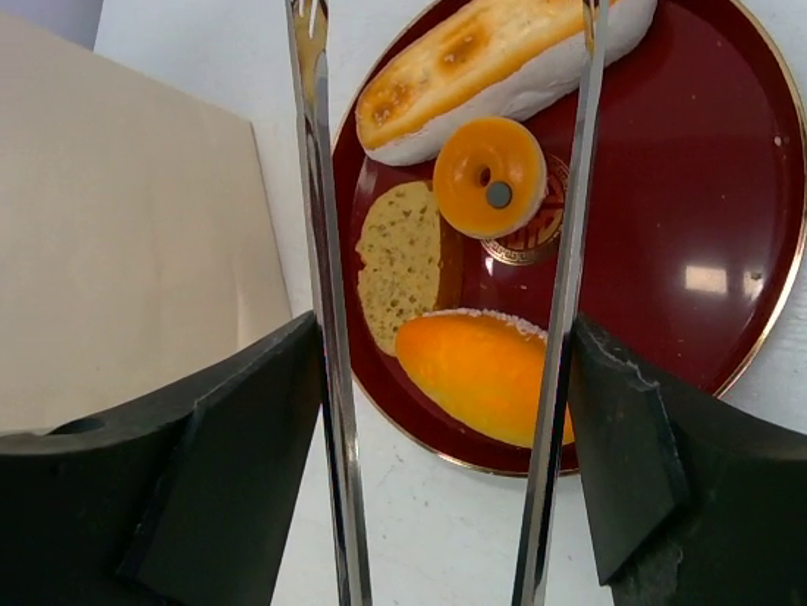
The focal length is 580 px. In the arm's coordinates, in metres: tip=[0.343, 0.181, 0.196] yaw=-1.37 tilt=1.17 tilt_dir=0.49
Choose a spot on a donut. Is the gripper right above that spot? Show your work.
Donut: pixel (490, 178)
Where the gripper would land: (651, 354)
Offset right in the picture: about -0.073 m
Offset up in the picture: about 0.097 m
Picture right, in the arm's axes = (cos(yaw), sin(yaw)) = (cos(-1.37), sin(-1.37)) = (0.199, -0.980)
Picture up, in the arm's axes = (-sin(yaw), cos(yaw)) = (0.980, 0.199)
Move = offset right * picture right + offset up * picture up = -0.073 * (0.199, -0.980) + 0.097 * (0.980, 0.199) = (0.081, 0.091) m
Target = tip + move = (0.343, 0.181) + (0.081, 0.091) = (0.424, 0.272) m
Length of the move = sqrt(0.081^2 + 0.091^2) = 0.122 m
Lined up (within 0.02 m)? 0.122 >= 0.02, so no
